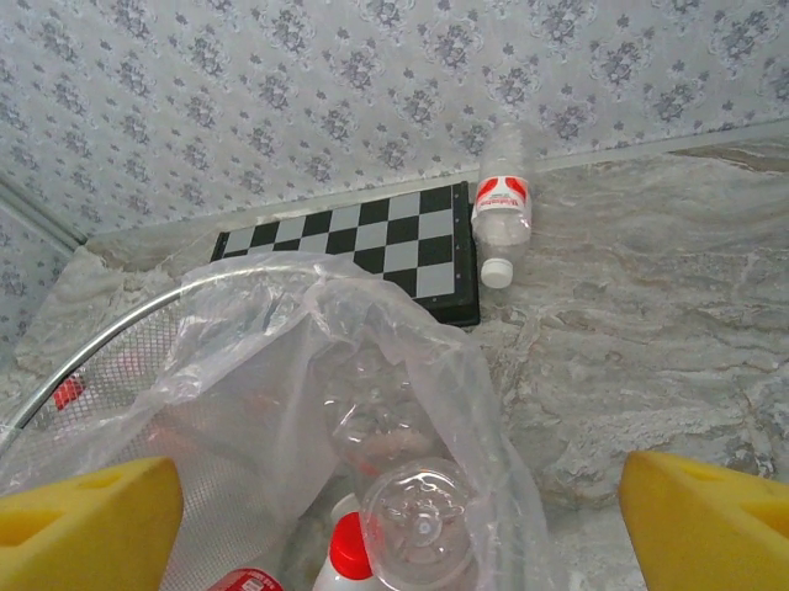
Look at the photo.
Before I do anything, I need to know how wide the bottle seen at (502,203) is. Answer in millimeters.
About 59 mm.
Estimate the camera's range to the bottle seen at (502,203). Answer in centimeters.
About 51.2 cm.
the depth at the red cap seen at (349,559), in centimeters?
About 25.0 cm.
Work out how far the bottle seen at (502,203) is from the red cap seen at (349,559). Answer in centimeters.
About 37.9 cm.
